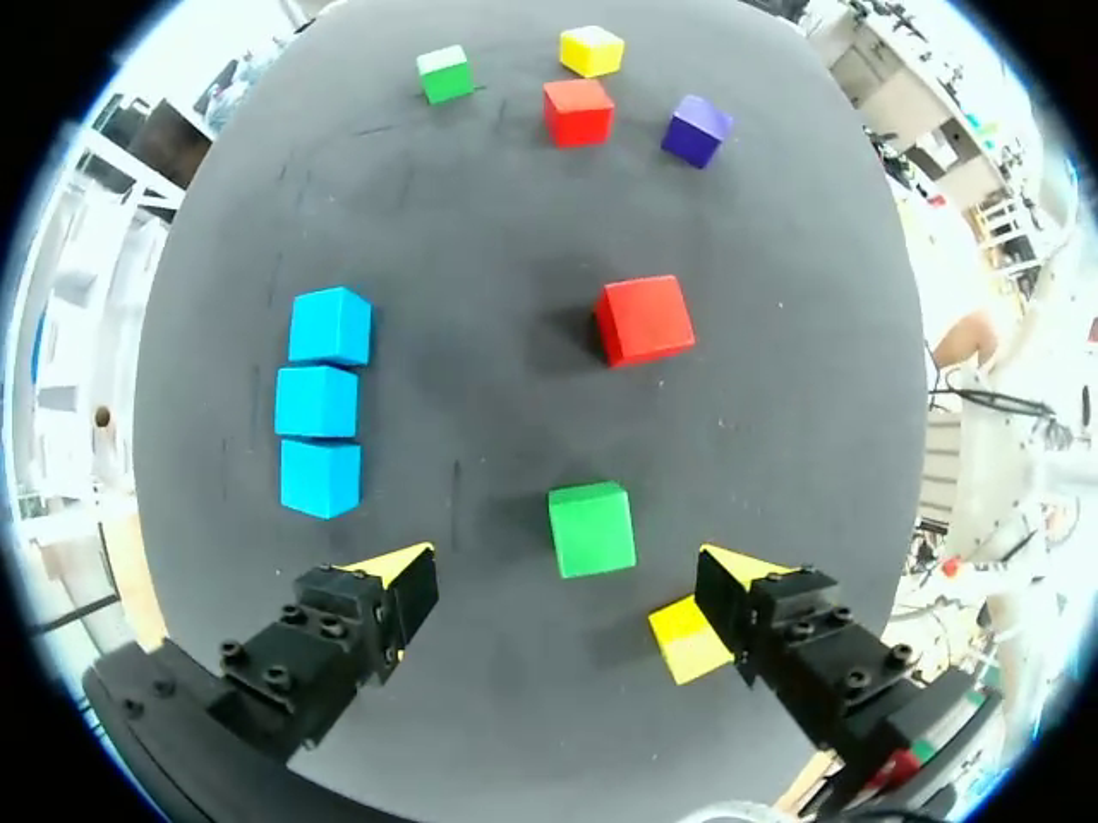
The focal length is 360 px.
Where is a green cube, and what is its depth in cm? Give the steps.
Position in the image: (589, 515)
Edges: (552, 535), (630, 523)
Apparent span = sqrt((630 - 552)**2 + (535 - 523)**2) = 79 px
Real span ~ 3.0 cm
Distance = focal length * real span / apparent span = 360 * 3.0 / 79 = 13.7 cm
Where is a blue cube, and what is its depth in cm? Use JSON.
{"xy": [330, 321], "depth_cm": 12.4}
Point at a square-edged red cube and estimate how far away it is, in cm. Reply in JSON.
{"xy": [642, 316], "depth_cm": 13.1}
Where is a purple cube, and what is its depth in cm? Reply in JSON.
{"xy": [699, 127], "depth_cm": 13.5}
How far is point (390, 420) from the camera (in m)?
0.15
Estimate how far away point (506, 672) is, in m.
0.15
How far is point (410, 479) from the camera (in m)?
0.15
